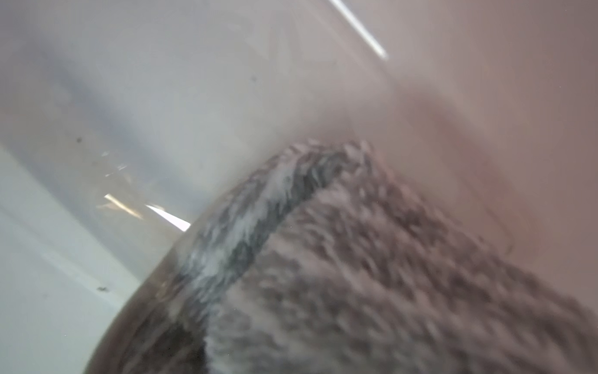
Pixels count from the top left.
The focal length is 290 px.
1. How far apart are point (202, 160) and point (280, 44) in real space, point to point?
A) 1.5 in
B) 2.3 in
A
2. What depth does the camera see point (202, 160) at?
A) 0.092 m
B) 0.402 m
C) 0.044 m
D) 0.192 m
A
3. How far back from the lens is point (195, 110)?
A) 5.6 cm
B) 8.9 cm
B
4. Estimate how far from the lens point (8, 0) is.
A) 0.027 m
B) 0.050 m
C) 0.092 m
C
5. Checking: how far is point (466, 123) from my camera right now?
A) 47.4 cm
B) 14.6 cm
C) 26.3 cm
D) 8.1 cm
D
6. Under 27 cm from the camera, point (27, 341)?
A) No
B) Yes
B
